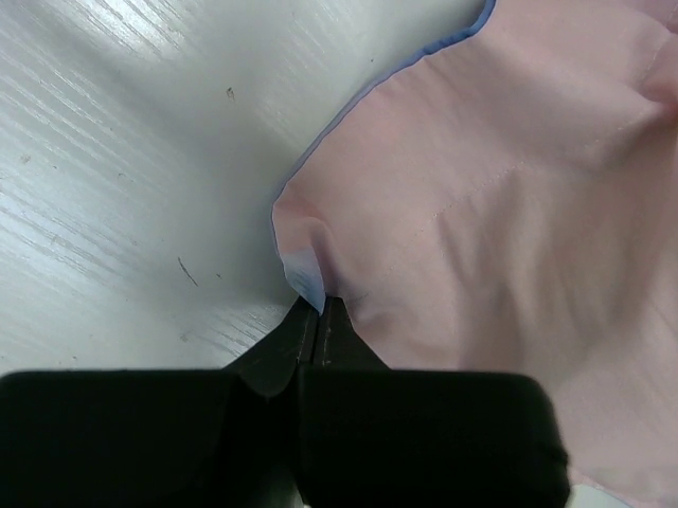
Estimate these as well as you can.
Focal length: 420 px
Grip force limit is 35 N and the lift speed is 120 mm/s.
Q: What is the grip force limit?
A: The grip force limit is 35 N.
Q: Let me know the depth of the surface at column 91, row 42. Report lengths in cm. Number only.
A: 10.1
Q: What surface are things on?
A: A pale, scuffed flat surface
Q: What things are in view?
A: A pink cloth with blue edging and a dark two-fingered gripper are in view on a pale surface.
Q: I want to know how far the surface at column 623, row 197 is from the camera. Report lengths in cm. Number only.
A: 15.7
Q: Could you estimate how far the surface at column 592, row 59 is from the camera? Report lengths in cm. Number only.
A: 13.3
Q: For my depth test, please say which of the surface at column 363, row 79 and the pink fabric @ column 509, row 192 is the farther object.
A: pink fabric @ column 509, row 192
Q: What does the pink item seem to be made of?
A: Thin woven fabric
